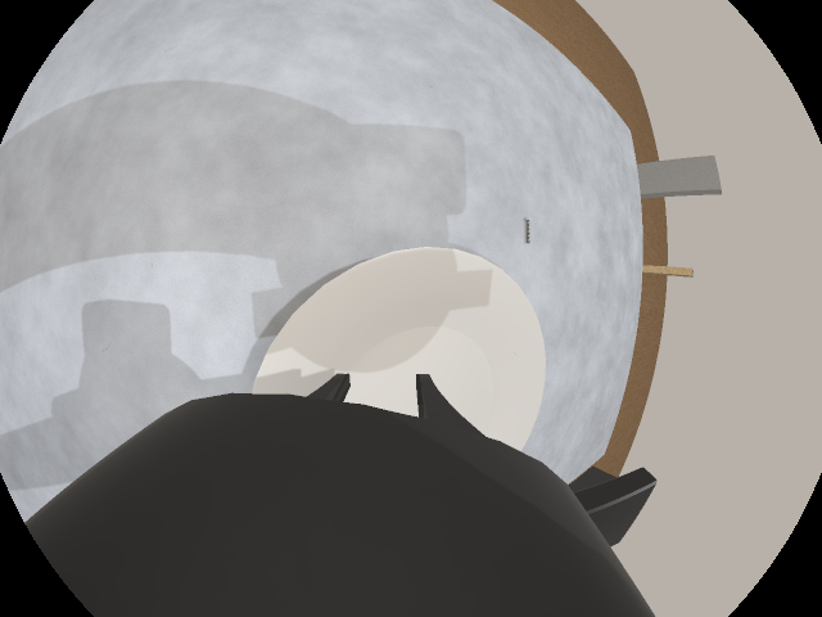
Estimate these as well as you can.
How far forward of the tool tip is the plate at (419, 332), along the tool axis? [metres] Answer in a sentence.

Moving straight along its axis, the tool tip reaches the level of the plate at (419, 332) after 0.069 m.

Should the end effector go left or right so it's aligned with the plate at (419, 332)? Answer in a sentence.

To bring the tool in line with the plate at (419, 332), nudge it right.

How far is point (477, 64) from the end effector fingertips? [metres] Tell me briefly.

Straight-line range from the fingertips to point (477, 64): 0.281 m.

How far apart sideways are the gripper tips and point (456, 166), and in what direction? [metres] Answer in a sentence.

In the left-right direction, point (456, 166) is displaced from the claw by 0.048 m right.

